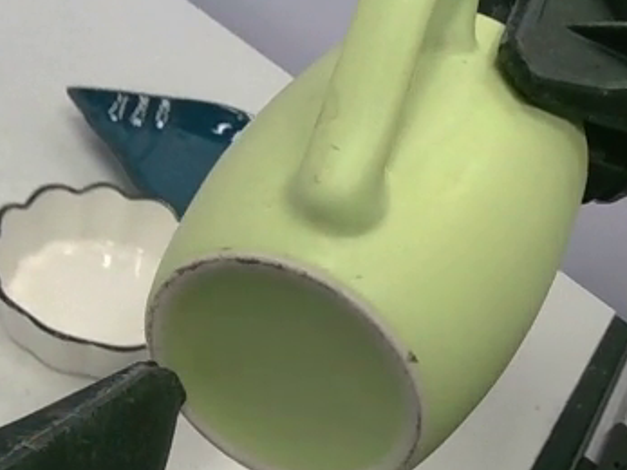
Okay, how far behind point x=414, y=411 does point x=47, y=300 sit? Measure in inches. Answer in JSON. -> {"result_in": 14.5}
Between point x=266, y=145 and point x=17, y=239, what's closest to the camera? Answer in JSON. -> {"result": "point x=266, y=145"}
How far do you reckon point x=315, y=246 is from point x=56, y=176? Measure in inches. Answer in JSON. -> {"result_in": 20.0}
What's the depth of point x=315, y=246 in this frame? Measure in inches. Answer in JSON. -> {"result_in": 5.1}
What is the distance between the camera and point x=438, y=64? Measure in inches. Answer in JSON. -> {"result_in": 6.3}
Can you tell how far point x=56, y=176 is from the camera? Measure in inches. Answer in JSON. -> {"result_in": 23.7}
